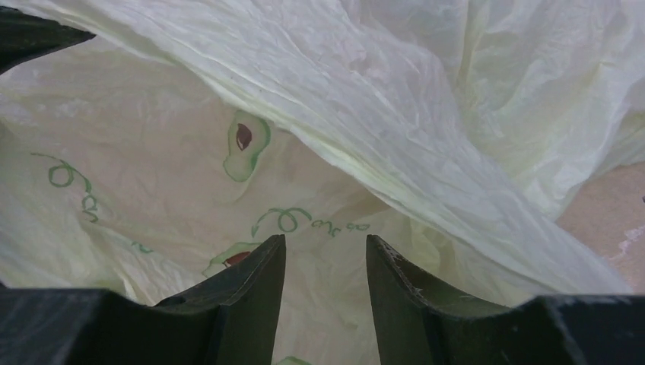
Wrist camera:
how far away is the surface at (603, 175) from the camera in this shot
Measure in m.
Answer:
0.192 m
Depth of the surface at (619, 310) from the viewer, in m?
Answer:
0.033 m
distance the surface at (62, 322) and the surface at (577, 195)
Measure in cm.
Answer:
23.8 cm
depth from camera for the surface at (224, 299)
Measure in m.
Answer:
0.075 m
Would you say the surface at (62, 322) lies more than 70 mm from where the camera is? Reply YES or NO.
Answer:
NO
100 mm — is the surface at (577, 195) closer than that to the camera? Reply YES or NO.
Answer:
NO
